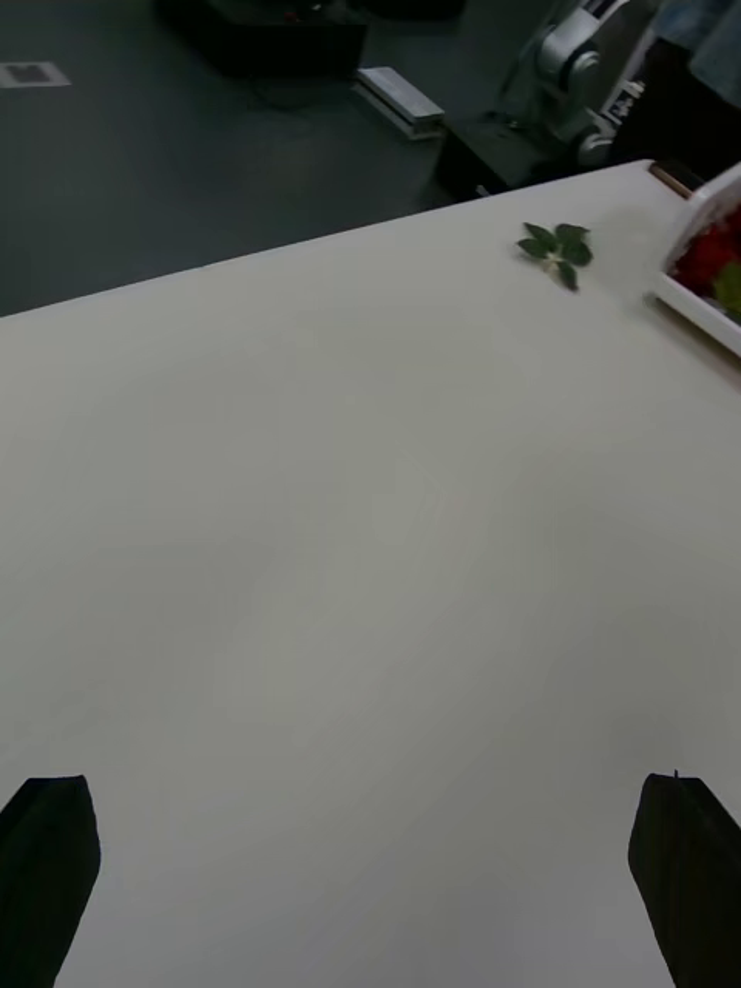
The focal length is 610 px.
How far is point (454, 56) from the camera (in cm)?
310.3
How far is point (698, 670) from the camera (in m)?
0.45
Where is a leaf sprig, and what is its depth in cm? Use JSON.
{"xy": [562, 252], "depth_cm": 73.5}
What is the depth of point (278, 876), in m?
0.30
